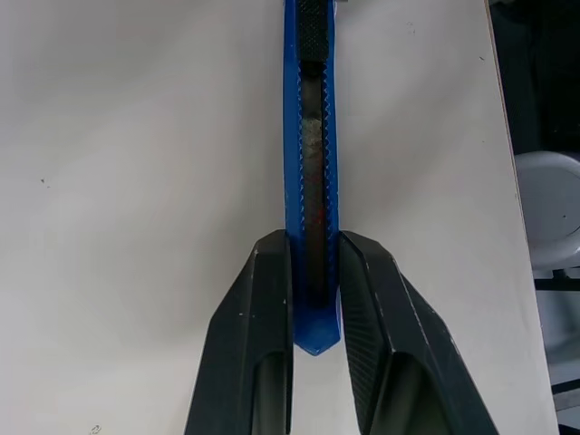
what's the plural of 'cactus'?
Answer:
cacti or cactuses
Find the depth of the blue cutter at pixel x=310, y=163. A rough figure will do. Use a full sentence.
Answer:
In this image, the depth of the blue cutter at pixel x=310, y=163 is roughly 94 mm.
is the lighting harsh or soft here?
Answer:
soft, with faint shadows
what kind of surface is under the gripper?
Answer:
a flat, whitish tabletop
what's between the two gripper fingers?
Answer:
a blue box cutter
